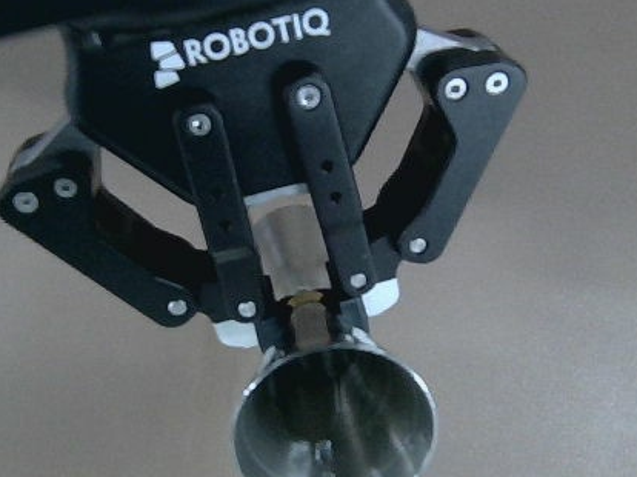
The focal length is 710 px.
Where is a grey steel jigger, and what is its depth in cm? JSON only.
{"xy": [334, 425], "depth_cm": 17.9}
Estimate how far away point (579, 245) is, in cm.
36.6
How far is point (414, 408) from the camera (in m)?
0.164
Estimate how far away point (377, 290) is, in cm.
19.6
